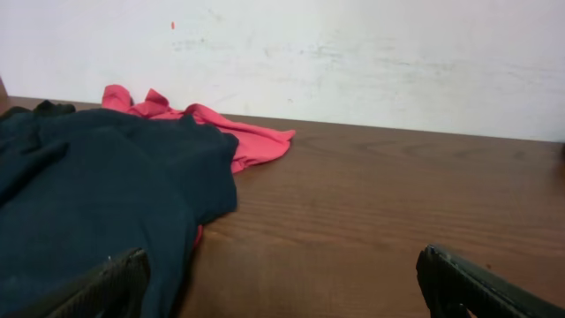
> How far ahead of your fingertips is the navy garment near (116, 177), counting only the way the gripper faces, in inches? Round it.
7 in
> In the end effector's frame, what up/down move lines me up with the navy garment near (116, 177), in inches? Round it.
3 in down
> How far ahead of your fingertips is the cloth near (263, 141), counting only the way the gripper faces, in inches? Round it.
16 in
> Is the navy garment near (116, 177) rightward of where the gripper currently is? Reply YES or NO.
NO
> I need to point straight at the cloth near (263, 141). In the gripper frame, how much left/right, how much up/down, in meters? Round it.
0.04 m left and 0.12 m down
